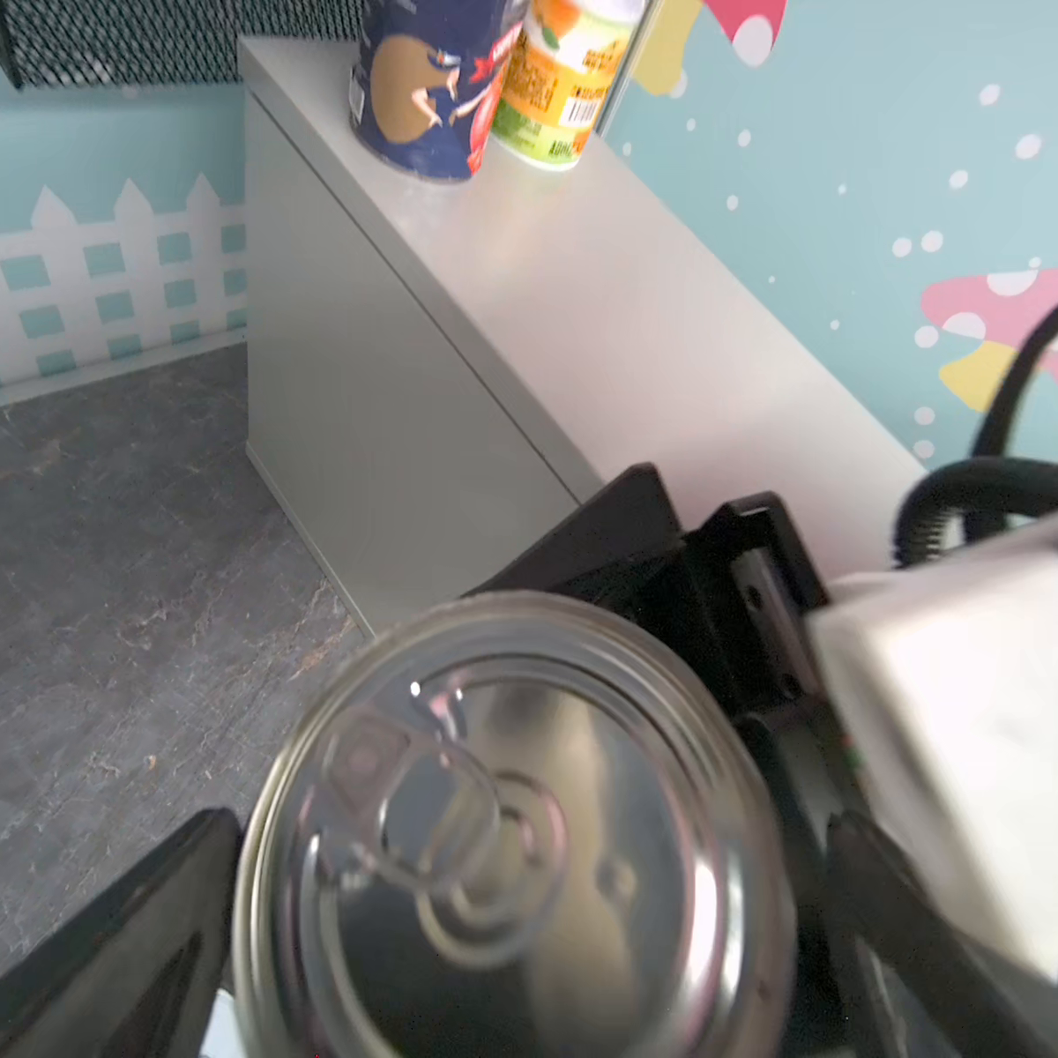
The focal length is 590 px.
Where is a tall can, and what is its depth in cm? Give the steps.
Location: (437, 46)
Edges: (357, 64), (500, 94)
Size in the image = √((500 − 357)² + (94 − 64)²) = 146 px
Actual size ≈ 6.8 cm
Depth = focal length × actual size / size in the image = 590 × 6.8 / 146 = 27.5 cm
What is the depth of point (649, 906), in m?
0.093
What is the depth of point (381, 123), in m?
0.292
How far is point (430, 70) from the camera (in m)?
0.271
